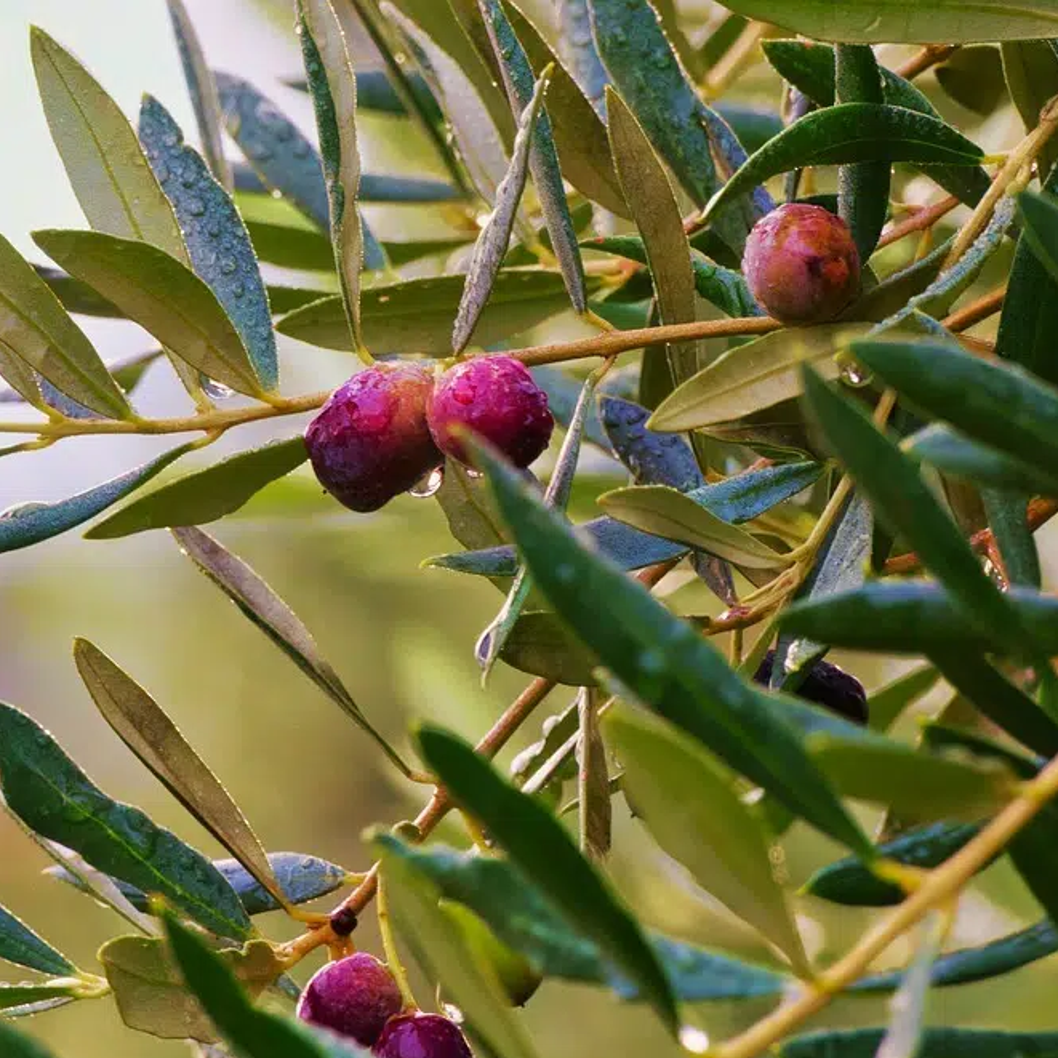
1. Any idea how wide the purple olive located at (375,436) is? Give it in metres.
0.016 m
2. Report the depth value at the olive leaf located at (665,660). Give it in metres.
0.212 m
3. how big is the olive leaf located at (665,660) lengthwise
Give it in metres.
0.050 m
4. Find the depth of the purple olive located at (375,436). Give it in metres.
0.295 m
5. Distance from the olive leaf located at (665,660) to the purple olive located at (375,436)? Give it in metres.
0.089 m
